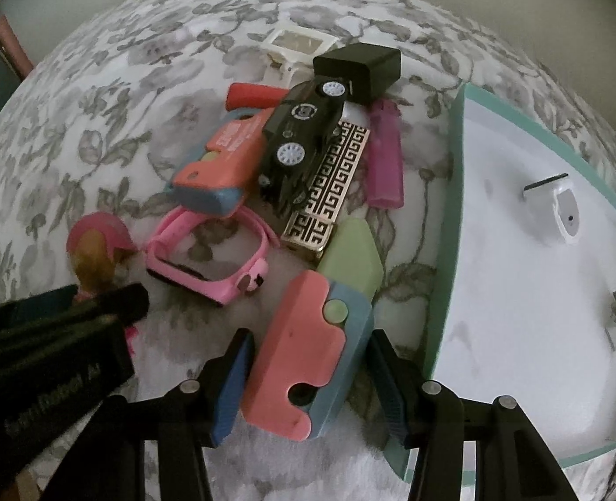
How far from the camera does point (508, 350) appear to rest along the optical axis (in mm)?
115

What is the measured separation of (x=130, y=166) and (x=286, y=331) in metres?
0.153

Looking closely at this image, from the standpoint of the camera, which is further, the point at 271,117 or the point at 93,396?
the point at 271,117

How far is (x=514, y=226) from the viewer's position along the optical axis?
0.447 ft

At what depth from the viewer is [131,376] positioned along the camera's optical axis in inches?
2.37

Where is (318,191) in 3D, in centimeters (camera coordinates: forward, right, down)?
(12.7, 0.5, -2.8)

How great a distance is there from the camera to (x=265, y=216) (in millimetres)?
131

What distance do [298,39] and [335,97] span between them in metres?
0.100

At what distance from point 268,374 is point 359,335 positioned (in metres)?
0.039

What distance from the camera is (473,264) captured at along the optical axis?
0.129 m

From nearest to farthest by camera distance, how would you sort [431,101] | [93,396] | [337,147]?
1. [93,396]
2. [337,147]
3. [431,101]

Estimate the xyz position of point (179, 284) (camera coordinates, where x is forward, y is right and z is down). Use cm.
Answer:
(11.1, -5.8, 1.5)

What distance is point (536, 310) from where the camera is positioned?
121 mm

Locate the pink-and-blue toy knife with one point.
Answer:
(307,359)

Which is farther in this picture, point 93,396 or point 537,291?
point 537,291

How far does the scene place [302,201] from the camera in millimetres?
119

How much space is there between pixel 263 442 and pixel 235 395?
0.048 m

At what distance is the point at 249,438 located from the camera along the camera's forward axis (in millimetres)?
106
